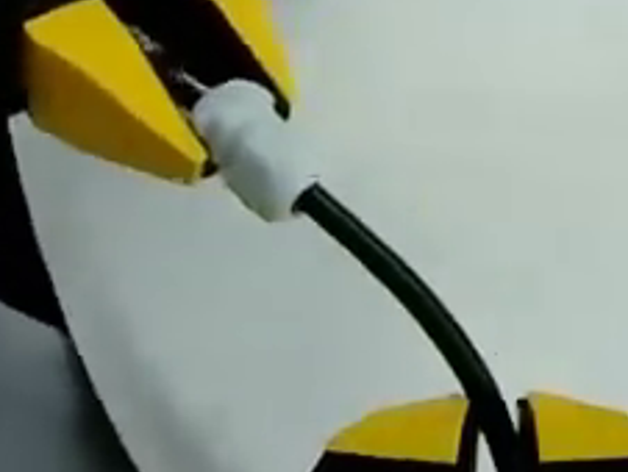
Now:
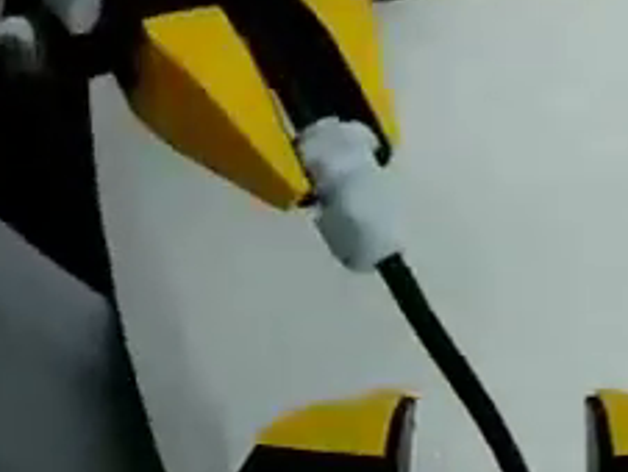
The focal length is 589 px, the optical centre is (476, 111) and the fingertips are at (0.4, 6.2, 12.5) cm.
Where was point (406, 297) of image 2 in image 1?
[336, 224]
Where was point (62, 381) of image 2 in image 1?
[36, 426]
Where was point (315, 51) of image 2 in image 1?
[201, 23]
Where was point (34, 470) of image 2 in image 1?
out of view
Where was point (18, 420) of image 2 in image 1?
out of view
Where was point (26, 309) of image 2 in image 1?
out of view
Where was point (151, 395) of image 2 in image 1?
[124, 425]
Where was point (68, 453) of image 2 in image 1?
out of view
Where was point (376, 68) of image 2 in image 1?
[265, 28]
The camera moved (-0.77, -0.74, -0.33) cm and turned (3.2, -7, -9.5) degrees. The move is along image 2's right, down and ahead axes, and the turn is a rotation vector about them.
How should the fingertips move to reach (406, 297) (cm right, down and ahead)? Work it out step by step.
In image 1: (336, 224)
Lens distortion: too large to triangulate
Estimated depth ~ 11.9 cm
Right of the camera ~ -1.5 cm
Down from the camera ~ 3.9 cm
Offset = (right, down, depth) - fingertips = (-1.5, 3.9, 11.9) - (0.4, 6.2, 12.5) = (-1.9, -2.3, -0.6) cm
Between the fingers? no
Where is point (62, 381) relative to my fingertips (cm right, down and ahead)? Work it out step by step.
In image 1: (36, 426)
Lens distortion: too large to triangulate
Estimated depth ~ 22.4 cm
Right of the camera ~ -21.4 cm
Down from the camera ~ 13.9 cm
Offset = (right, down, depth) - fingertips = (-21.4, 13.9, 22.4) - (0.4, 6.2, 12.5) = (-21.8, 7.7, 9.9) cm
Between the fingers? no
